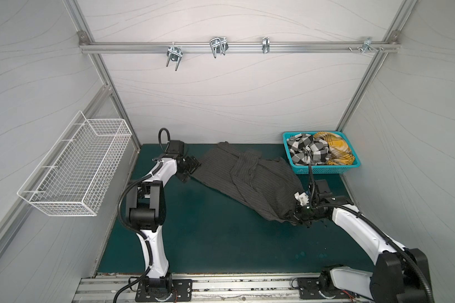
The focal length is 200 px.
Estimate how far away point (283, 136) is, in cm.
115.6
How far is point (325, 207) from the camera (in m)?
0.628
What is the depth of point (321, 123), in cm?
116.9
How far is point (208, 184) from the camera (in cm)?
105.3
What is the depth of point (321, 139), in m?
1.085
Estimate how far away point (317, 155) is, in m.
1.051
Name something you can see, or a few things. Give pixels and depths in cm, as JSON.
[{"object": "black white checked shirt", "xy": [305, 149], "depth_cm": 111.9}]
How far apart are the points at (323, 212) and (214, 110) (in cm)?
73.8
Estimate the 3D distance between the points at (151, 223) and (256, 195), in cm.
56.5
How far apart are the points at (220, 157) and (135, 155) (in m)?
0.534
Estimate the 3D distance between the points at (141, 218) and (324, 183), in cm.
59.0
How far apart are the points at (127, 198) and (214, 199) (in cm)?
54.3
